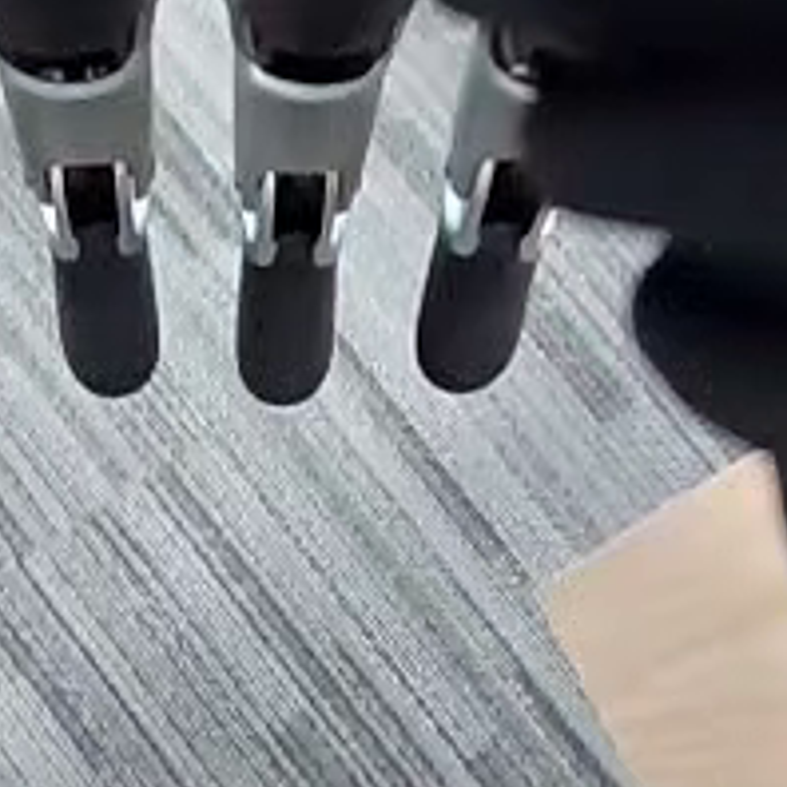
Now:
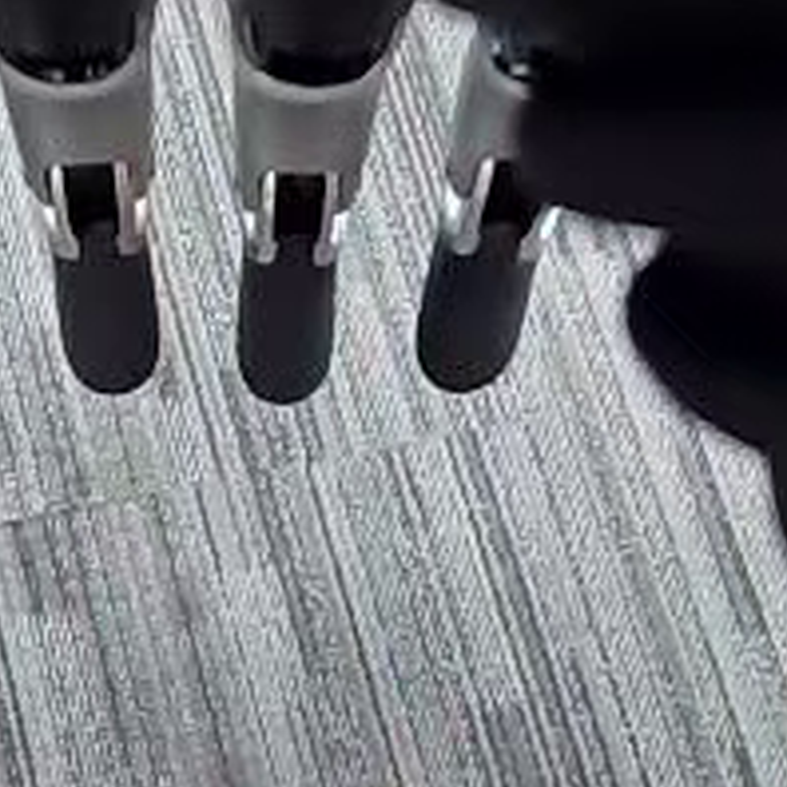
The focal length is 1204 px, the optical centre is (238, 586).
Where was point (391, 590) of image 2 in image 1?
[144, 652]
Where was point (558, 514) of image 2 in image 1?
[280, 514]
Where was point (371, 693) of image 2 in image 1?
[163, 762]
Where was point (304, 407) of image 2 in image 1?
out of view
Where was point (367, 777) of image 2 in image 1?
out of view
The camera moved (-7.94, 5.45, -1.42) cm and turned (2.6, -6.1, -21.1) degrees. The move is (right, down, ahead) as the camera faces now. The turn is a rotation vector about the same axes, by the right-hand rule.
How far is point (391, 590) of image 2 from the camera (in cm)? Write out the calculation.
In image 1: (144, 652)
Lens distortion: small
Without the rotation = (144, 652) rotated by (-2.6, 6.1, 21.1) degrees = (242, 690)
Disparity in x = 242 - 391 = -149 px
Pixels from centre = 242 - 238 = 4 px
Depth = (focal length · move right - pixels from centre · move ahead) / disparity = (1204 · (-7.94) - 4 · (-1.42)) / (-149) = (-9559.76 - (-5.68)) / (-149) = -9554.08 / (-149) = 64.1 cm
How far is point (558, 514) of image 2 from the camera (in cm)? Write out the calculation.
In image 1: (280, 514)
Lens distortion: small
Without the rotation = (280, 514) rotated by (-2.6, 6.1, 21.1) degrees = (420, 611)
Disparity in x = 420 - 558 = -138 px
Pixels from centre = 420 - 238 = 182 px
Depth = (focal length · move right - pixels from centre · move ahead) / disparity = (1204 · (-7.94) - 182 · (-1.42)) / (-138) = (-9559.76 - (-258.44)) / (-138) = -9301.32 / (-138) = 67.4 cm
